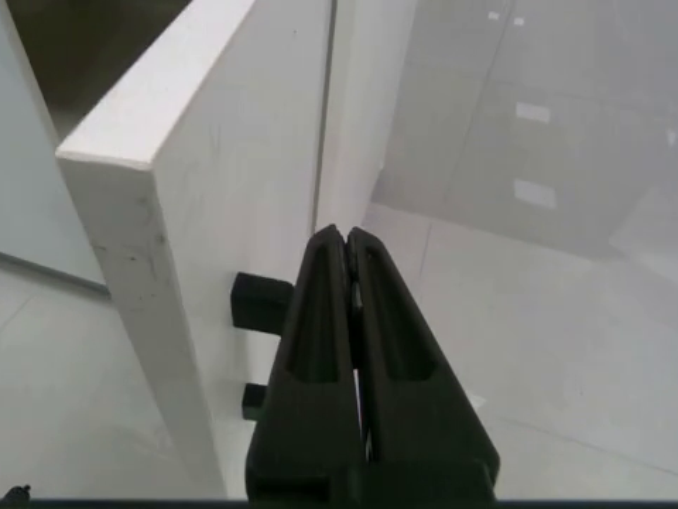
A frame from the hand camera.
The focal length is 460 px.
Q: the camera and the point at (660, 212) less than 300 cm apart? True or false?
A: true
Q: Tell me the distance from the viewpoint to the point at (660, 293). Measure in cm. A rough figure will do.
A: around 109 cm
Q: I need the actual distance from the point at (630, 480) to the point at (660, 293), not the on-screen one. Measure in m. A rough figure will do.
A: around 0.47 m
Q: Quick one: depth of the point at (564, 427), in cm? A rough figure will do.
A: around 87 cm
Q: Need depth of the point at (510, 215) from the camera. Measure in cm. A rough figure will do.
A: around 122 cm
